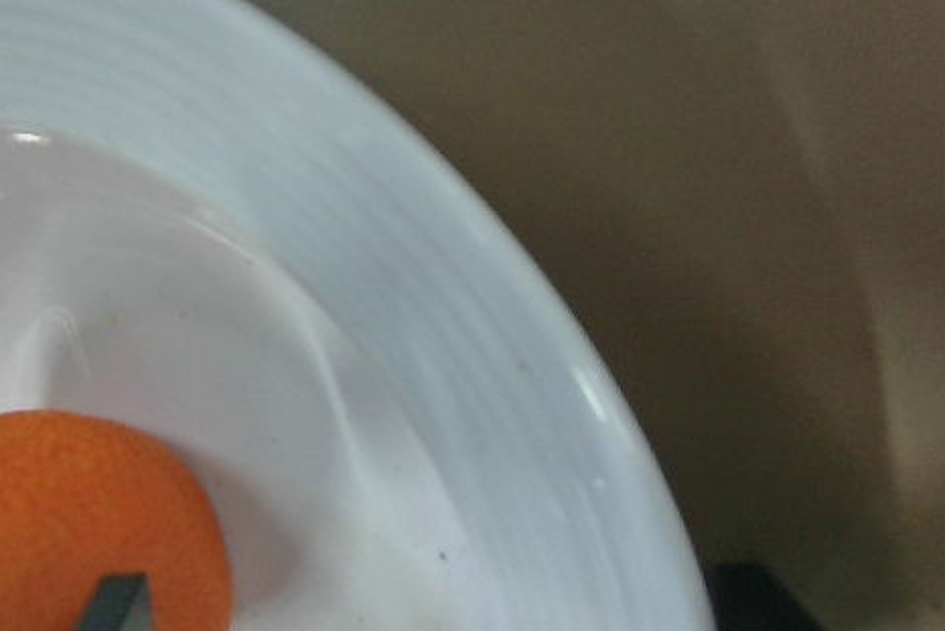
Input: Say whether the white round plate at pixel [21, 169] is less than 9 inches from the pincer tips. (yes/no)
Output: Yes.
